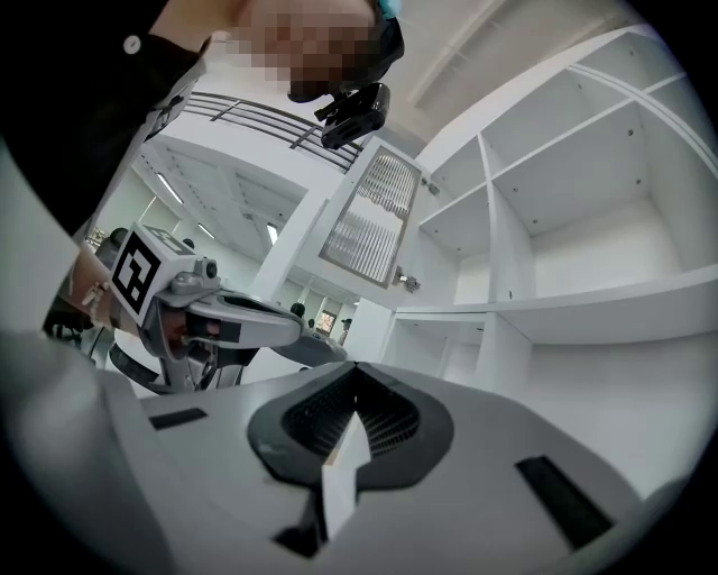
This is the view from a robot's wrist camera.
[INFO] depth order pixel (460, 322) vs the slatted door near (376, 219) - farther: slatted door near (376, 219)
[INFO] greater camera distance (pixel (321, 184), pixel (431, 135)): pixel (431, 135)
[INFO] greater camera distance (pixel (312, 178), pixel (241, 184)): pixel (241, 184)
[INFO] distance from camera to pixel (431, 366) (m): 0.477
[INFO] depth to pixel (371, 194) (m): 0.523
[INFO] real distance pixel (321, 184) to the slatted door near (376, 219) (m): 1.611
